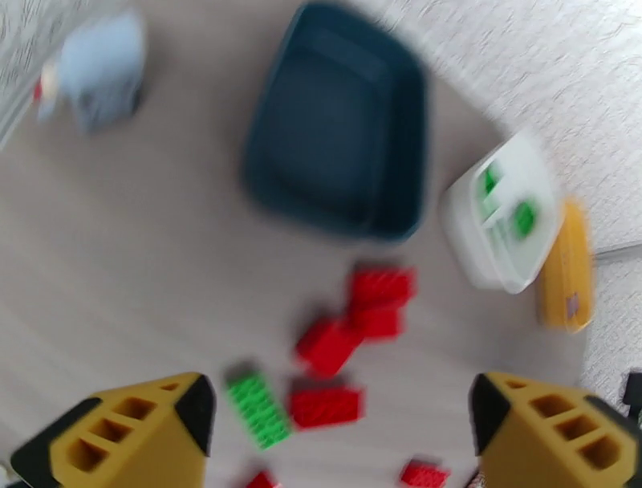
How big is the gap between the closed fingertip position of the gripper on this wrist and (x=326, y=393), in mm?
195

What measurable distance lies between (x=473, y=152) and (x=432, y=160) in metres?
0.102

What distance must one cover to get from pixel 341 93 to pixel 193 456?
355 millimetres

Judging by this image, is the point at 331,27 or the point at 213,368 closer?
the point at 213,368

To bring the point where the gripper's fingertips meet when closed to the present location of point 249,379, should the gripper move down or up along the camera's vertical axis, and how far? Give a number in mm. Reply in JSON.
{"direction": "down", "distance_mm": 61}

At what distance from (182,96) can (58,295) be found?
0.202 metres

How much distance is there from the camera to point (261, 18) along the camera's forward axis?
0.319m

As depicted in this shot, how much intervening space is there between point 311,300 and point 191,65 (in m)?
0.251

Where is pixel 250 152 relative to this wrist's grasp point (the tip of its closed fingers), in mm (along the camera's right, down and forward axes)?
(-58, -106, 133)

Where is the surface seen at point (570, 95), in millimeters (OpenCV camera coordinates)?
(398, -235, 408)

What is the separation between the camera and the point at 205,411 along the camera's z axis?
0.280ft

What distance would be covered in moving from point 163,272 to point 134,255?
2.7 cm

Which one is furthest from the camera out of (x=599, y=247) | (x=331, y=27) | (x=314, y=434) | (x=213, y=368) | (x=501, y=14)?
(x=599, y=247)

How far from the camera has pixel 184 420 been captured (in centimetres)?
7.1

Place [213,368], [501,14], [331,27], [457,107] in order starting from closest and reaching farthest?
1. [213,368]
2. [331,27]
3. [501,14]
4. [457,107]

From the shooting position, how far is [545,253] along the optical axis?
408 mm

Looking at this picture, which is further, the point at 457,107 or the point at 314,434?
the point at 457,107

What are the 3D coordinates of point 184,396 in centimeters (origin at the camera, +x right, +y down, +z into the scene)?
(-3.8, 4.1, 7.4)

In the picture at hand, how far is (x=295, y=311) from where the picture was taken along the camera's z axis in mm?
286

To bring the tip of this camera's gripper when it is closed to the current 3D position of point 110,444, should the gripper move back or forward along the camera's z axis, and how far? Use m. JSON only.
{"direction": "back", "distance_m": 0.044}

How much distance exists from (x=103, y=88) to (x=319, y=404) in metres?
0.297

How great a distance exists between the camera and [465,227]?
0.366 m

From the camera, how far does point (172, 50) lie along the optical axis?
263 millimetres

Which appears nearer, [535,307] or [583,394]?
[583,394]

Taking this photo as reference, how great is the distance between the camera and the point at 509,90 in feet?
1.520

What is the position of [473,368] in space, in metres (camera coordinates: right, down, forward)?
(0.188, 0.174, 0.392)

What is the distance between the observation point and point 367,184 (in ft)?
1.132
